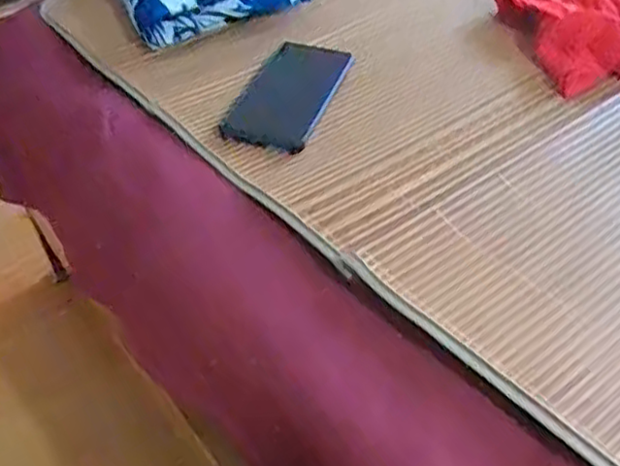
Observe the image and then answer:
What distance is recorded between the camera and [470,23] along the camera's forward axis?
0.730m

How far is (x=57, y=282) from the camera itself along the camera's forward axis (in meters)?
1.083

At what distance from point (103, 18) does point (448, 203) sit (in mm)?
457

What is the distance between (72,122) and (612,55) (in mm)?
578

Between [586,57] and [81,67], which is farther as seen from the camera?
[81,67]

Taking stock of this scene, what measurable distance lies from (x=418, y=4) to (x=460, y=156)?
10.51 inches

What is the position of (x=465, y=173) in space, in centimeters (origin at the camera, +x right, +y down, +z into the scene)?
(12.4, -4.8, 54.9)

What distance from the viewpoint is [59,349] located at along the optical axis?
99.2cm

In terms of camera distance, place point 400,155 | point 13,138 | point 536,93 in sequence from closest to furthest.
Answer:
point 400,155
point 536,93
point 13,138

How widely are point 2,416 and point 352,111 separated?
680mm

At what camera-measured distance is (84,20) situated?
0.743m

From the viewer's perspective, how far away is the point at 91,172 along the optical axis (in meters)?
0.856

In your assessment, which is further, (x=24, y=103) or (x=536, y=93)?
(x=24, y=103)

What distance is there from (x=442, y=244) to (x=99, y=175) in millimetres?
519

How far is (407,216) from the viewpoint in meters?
0.516

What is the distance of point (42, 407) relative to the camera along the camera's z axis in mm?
974

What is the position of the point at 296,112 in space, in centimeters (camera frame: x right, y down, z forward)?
(-1.2, -10.6, 60.2)

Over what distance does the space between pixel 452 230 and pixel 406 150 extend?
94mm

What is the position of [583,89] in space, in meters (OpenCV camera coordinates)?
(0.241, -0.126, 0.601)

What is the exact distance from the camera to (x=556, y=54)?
2.069 ft

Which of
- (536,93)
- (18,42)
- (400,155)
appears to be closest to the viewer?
(400,155)

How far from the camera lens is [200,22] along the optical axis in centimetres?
69.9

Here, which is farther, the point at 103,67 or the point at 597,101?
the point at 103,67
